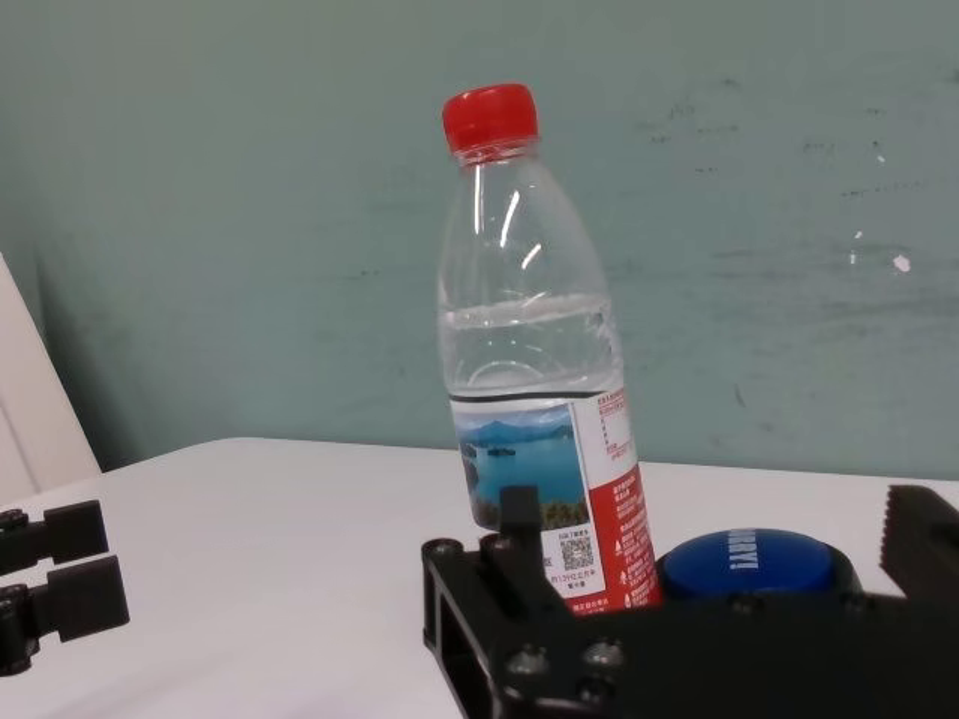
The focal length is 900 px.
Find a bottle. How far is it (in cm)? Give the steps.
Location: (531, 355)
Endpoints: (442, 366), (618, 337)
Apparent size = √((618 − 442)² + (366 − 337)²) = 178 px
True size ≈ 6.2 cm
Distance from the camera = focal length × true size ÷ apparent size = 900 × 6.2 ÷ 178 = 31.3 cm
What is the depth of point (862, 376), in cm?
53.4
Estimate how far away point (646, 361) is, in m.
0.629
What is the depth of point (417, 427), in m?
0.804
